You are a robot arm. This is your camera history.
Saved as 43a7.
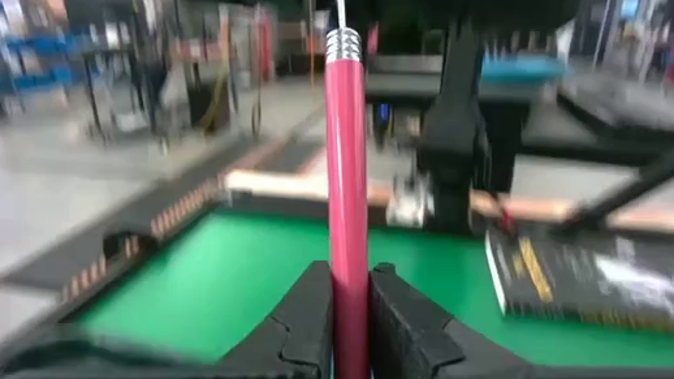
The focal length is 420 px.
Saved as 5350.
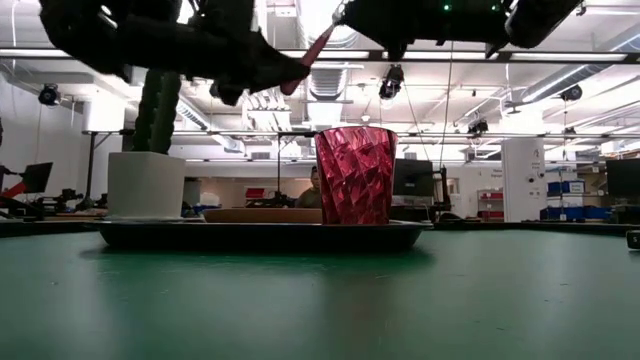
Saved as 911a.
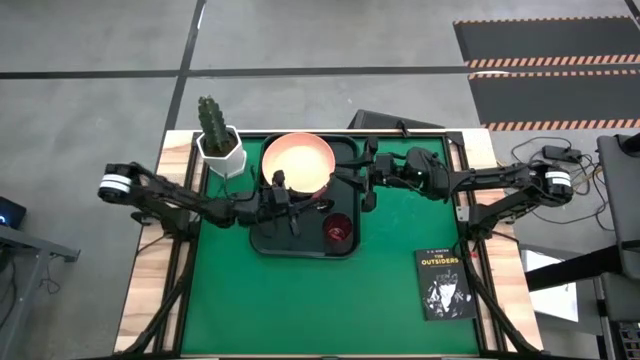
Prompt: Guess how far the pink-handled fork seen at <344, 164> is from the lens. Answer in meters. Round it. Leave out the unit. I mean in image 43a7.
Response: 0.1

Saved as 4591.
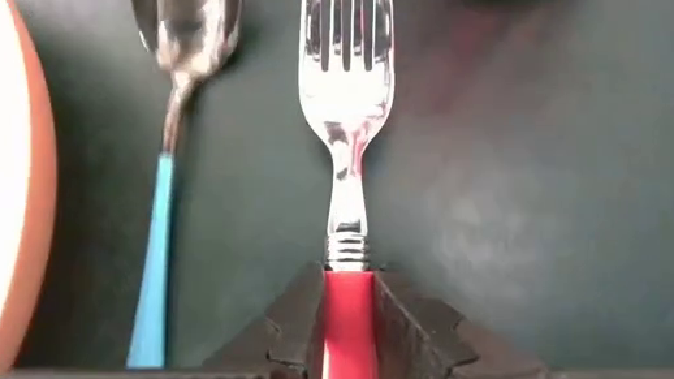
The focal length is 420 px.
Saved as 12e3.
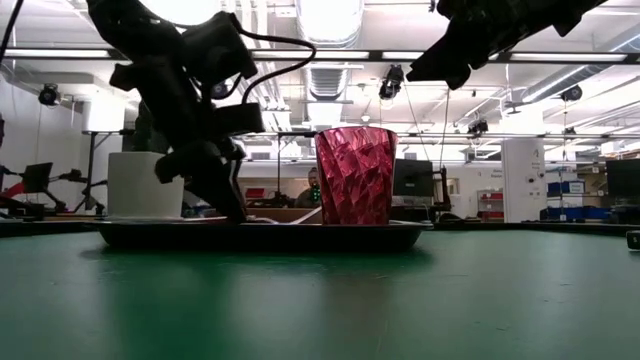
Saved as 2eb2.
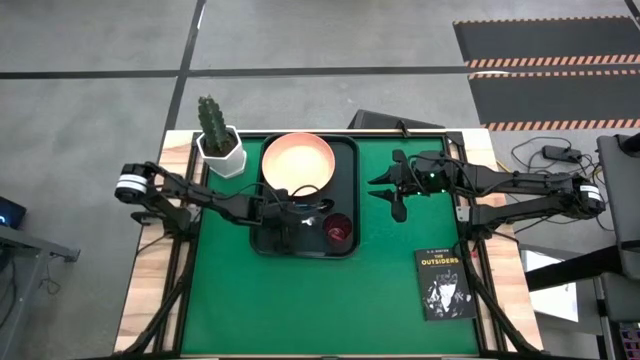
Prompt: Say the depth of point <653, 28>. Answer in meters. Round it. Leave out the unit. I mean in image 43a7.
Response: 4.3

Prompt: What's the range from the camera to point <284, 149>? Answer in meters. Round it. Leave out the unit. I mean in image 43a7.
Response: 3.7

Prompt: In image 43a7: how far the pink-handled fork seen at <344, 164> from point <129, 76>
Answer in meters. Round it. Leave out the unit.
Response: 4.6

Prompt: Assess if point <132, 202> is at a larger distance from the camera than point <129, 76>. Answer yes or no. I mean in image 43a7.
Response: No

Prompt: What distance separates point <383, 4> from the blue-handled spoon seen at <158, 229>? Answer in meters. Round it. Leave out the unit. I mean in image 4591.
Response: 0.1

